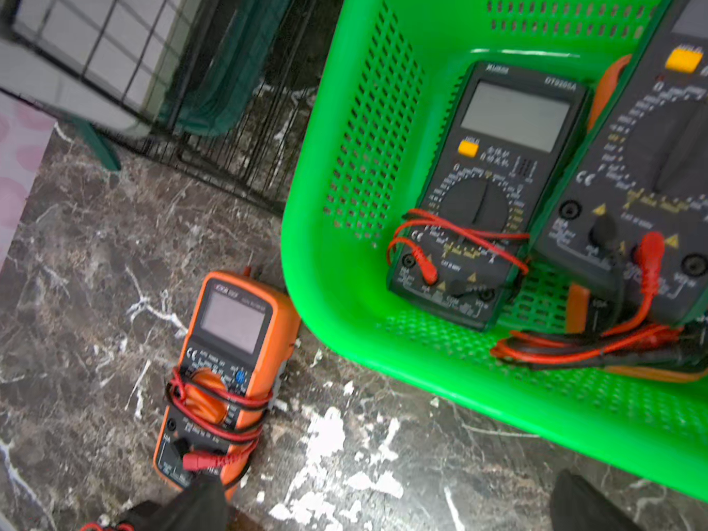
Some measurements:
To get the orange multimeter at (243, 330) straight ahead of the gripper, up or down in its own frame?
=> Down
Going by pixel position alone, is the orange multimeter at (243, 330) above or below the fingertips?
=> Above
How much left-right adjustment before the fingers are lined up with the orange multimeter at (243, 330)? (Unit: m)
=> 0.114 m to the left
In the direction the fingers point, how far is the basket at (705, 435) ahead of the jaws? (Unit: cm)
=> 5.4 cm
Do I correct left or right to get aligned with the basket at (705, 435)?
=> Right
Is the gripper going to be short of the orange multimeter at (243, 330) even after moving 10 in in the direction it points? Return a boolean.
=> False
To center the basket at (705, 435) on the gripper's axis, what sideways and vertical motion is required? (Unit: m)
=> 0.145 m to the right, 0.035 m down
